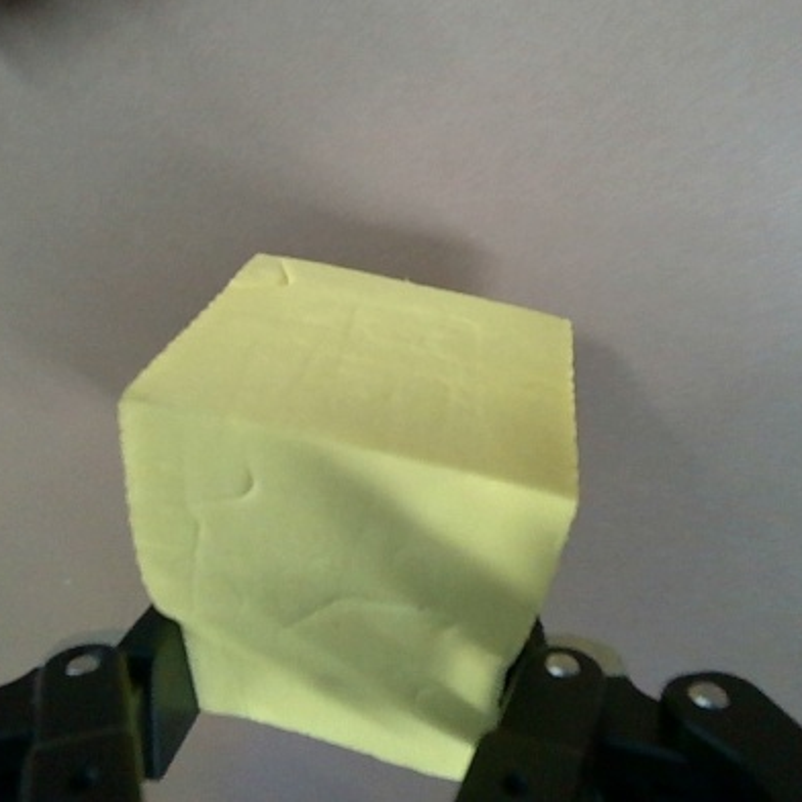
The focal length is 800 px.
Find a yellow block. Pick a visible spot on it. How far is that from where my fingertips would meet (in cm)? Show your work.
Where the fingertips would meet: pixel (353, 619), depth ≈ 16.4 cm
Yellow block: pixel (352, 469), depth ≈ 10.5 cm
Ahead = object depth − fingertip depth = 10.5 − 16.4 = -5.9 cm
Right of the fingertips ≈ 0.4 cm
Down from the fingertips ≈ -4.3 cm
Straight-line distance = √(ahead² + right² + down²) = √((-5.9)² + 0.4² + (-4.3)²) = 7.3 cm
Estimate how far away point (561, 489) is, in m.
0.102
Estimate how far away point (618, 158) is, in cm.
17.7
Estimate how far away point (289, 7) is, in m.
0.180
